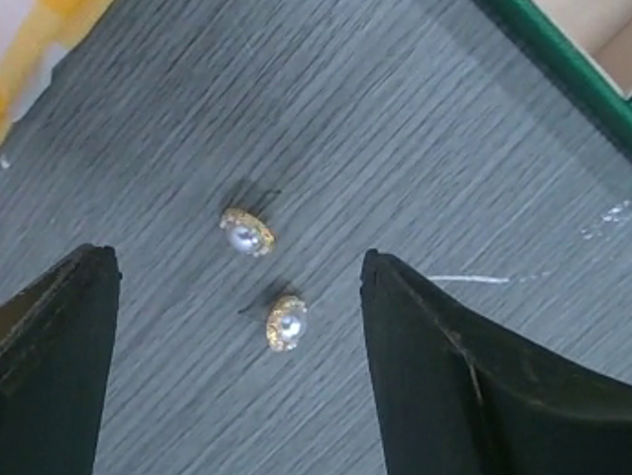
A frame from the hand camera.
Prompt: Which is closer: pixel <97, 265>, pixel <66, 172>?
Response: pixel <97, 265>

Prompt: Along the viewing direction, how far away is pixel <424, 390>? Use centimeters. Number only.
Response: 10.2

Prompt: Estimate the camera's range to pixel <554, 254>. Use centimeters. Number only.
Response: 20.4

